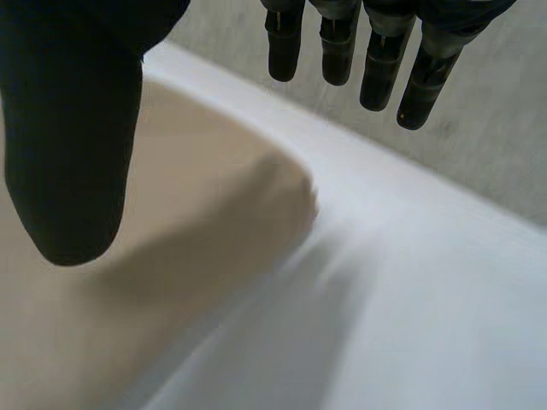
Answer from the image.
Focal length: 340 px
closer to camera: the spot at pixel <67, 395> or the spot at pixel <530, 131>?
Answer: spot at pixel <67, 395>
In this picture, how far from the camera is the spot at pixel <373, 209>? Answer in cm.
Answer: 34.8
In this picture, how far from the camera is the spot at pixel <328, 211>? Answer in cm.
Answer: 31.3
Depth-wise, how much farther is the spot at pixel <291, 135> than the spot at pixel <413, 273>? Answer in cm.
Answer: 19.5
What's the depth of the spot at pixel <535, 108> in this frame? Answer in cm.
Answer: 45.1
